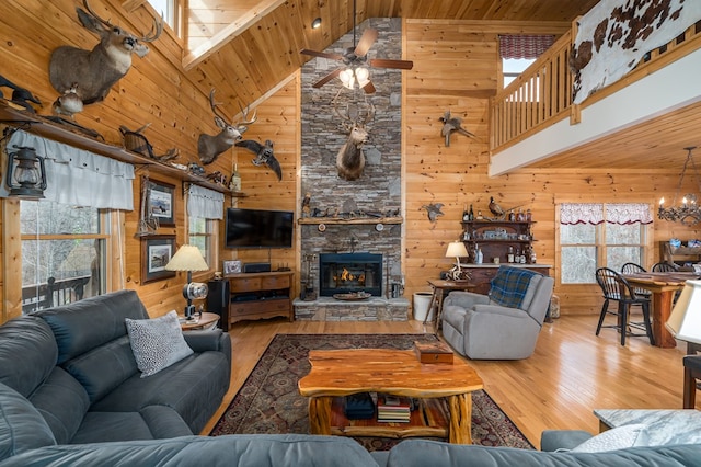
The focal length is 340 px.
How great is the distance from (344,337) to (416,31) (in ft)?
18.0

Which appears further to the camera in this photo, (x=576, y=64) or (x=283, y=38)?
(x=283, y=38)

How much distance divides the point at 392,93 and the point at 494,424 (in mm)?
5375

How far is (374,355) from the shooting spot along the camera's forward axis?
2.72 meters

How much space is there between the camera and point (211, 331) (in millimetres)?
2918

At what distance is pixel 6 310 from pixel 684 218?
7816 millimetres

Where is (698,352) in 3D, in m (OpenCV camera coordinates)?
(3.40, 1.16, 3.32)

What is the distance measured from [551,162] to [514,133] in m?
0.74

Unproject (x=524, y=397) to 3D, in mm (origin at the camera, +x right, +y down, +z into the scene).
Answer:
(1511, 1425, 2955)

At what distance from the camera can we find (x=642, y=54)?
2.94m

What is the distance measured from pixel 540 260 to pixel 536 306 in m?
2.75

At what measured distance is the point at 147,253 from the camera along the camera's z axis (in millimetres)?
3365

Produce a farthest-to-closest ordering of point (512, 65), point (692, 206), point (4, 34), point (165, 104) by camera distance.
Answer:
1. point (512, 65)
2. point (692, 206)
3. point (165, 104)
4. point (4, 34)

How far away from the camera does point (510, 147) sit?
213 inches

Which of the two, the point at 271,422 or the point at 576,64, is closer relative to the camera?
the point at 271,422

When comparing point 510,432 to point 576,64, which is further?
point 576,64

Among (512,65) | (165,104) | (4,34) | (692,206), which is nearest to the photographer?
(4,34)

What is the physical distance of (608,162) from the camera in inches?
213

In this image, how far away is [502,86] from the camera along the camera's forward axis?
20.6ft

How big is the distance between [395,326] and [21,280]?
4343 mm

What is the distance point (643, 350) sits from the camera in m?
4.14

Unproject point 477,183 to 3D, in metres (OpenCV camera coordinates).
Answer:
(2.31, -0.91, 6.21)

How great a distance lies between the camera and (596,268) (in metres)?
6.18
